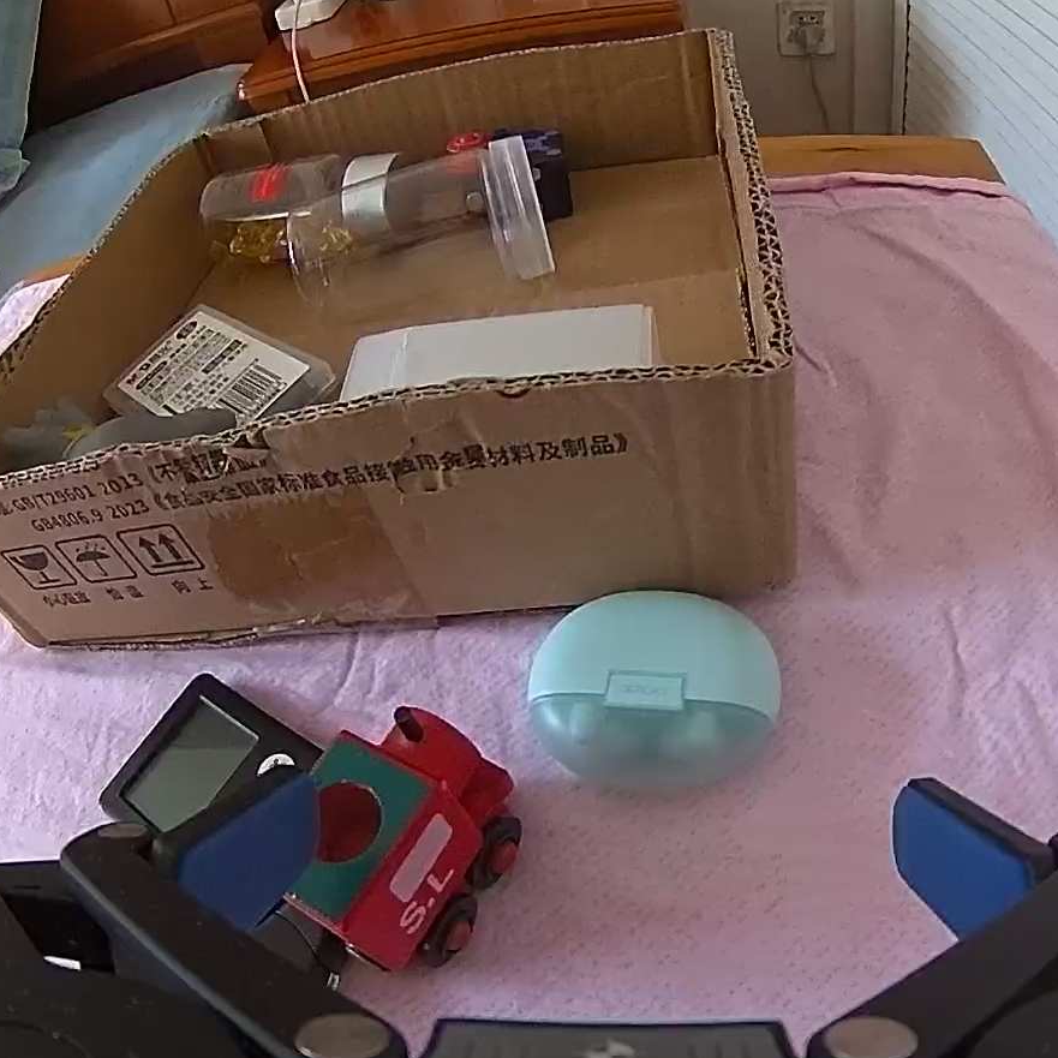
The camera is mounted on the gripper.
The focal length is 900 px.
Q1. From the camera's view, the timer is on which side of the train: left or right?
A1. Left.

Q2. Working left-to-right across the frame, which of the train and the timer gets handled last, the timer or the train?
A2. The train.

